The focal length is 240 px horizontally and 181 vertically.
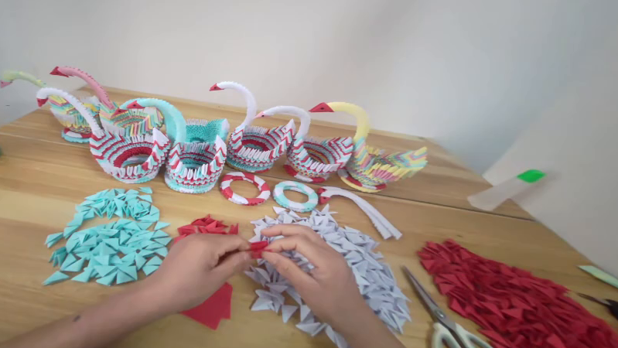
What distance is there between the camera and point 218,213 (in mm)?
410

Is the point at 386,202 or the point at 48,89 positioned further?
the point at 386,202

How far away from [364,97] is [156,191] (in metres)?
0.708

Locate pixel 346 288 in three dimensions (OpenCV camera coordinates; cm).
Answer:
(2.7, 14.2, 29.1)

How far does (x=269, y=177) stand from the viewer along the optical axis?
0.566m

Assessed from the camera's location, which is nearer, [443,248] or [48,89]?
[48,89]

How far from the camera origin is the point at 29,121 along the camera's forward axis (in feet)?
1.222

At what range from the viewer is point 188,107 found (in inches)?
25.15

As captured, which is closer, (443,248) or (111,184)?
(111,184)

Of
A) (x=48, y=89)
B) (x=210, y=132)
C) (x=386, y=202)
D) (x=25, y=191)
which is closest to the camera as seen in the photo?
(x=48, y=89)

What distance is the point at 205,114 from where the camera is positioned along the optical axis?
641 millimetres

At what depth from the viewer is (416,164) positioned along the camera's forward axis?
60.3cm

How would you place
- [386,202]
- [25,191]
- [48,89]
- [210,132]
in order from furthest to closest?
[386,202]
[210,132]
[25,191]
[48,89]

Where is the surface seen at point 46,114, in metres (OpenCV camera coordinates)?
(-0.638, -0.183, 0.406)

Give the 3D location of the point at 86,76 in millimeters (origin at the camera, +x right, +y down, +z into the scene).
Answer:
(-390, -232, 309)

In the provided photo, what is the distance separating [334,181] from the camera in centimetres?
61.3

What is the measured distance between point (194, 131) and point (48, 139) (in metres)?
0.329

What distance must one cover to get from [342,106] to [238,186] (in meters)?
0.286

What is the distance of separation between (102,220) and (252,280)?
0.801ft

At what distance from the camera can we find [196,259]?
0.235 metres

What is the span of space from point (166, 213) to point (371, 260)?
32.1 cm

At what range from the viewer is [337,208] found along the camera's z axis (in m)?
0.549

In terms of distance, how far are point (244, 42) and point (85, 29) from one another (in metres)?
0.456
